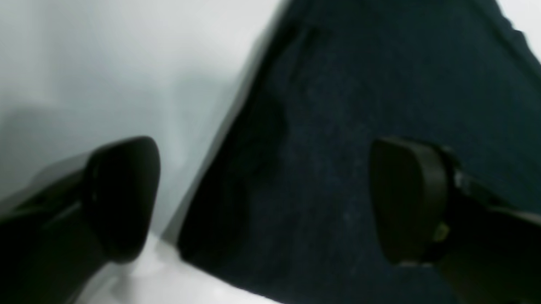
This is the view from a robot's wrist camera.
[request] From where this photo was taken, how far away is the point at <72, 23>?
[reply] 117 millimeters
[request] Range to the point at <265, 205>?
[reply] 145 millimeters
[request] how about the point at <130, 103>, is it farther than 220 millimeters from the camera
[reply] no
